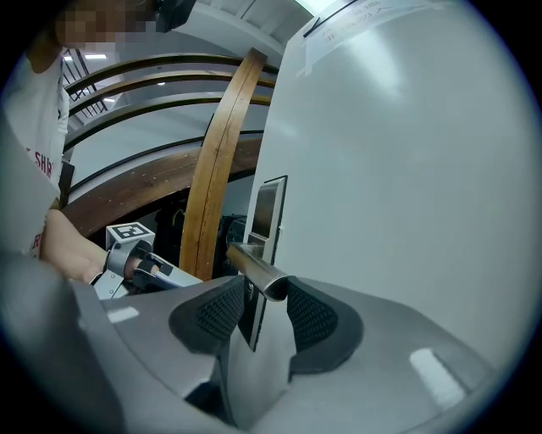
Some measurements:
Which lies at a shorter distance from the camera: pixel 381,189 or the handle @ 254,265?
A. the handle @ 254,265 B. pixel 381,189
B
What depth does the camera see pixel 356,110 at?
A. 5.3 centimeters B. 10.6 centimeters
B
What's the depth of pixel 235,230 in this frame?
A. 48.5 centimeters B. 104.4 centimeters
B
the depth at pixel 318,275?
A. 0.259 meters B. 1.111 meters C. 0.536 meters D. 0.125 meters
D
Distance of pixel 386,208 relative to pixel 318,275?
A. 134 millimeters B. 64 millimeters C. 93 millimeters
C
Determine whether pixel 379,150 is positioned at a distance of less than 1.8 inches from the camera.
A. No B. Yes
A
